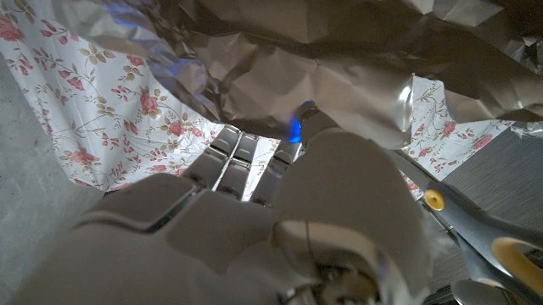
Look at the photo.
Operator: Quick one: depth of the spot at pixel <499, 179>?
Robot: Maybe 56.5 inches.
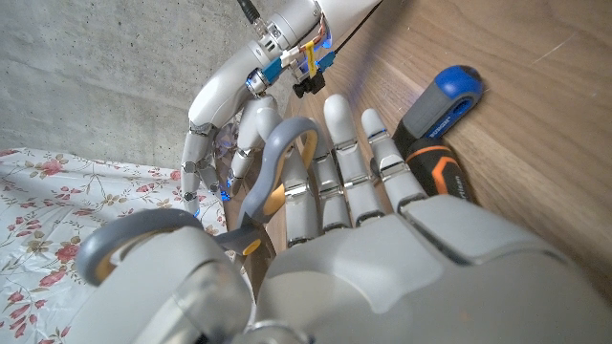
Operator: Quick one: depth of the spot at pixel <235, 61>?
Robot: Maybe 9.2 inches.
